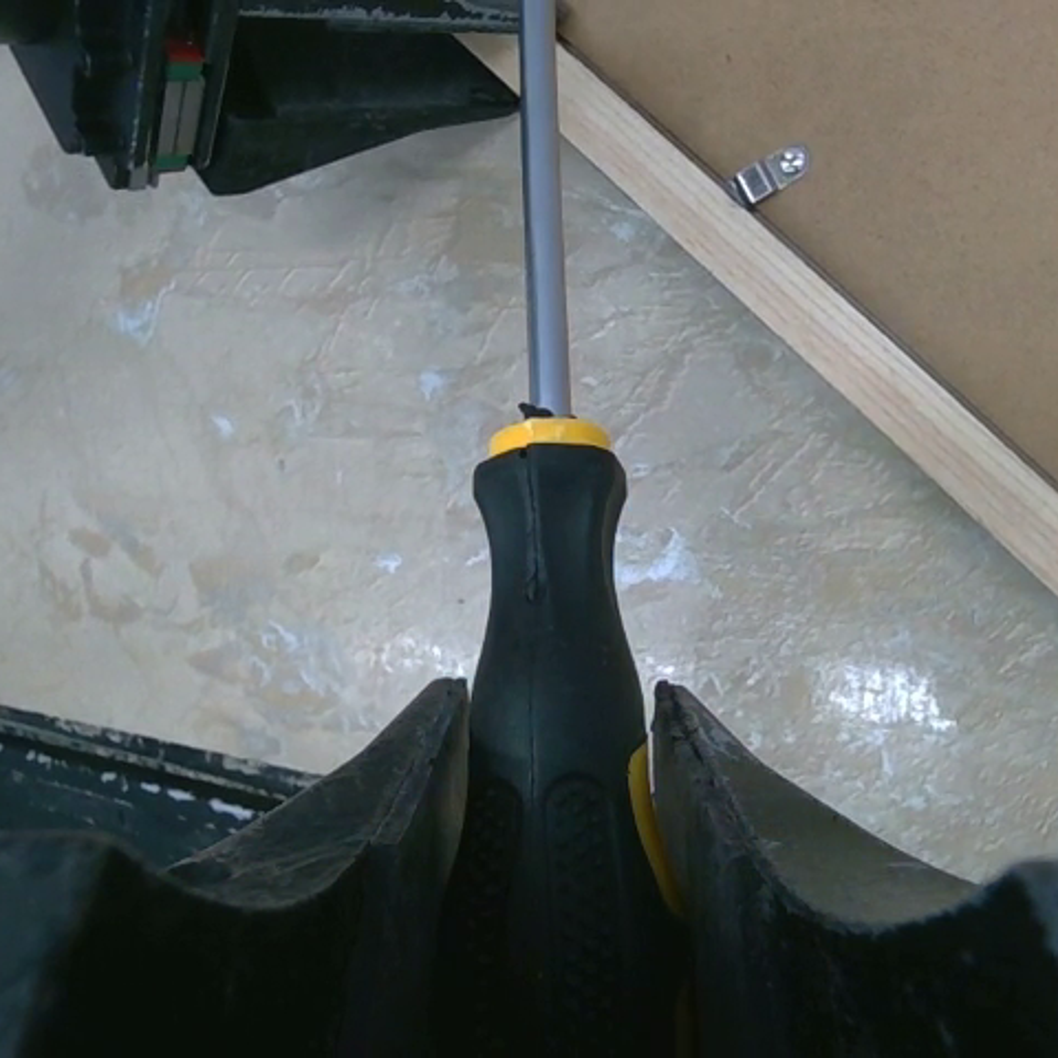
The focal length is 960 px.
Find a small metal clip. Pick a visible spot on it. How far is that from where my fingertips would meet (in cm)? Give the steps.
Where the fingertips would meet: pixel (567, 712), depth ≈ 14.8 cm
Small metal clip: pixel (779, 166), depth ≈ 21.0 cm
Forward = object depth - fingertip depth = 21.0 - 14.8 = 6.2 cm
Right of the fingertips ≈ 4.6 cm
Down from the fingertips ≈ -10.9 cm
Total distance = sqrt(forward^2 + right^2 + down^2) = sqrt(6.2^2 + 4.6^2 + (-10.9)^2) = 13.4 cm
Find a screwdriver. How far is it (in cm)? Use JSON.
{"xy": [558, 981], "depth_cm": 9.7}
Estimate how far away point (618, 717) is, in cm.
11.4
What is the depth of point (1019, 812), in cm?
22.3
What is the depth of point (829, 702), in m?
0.236
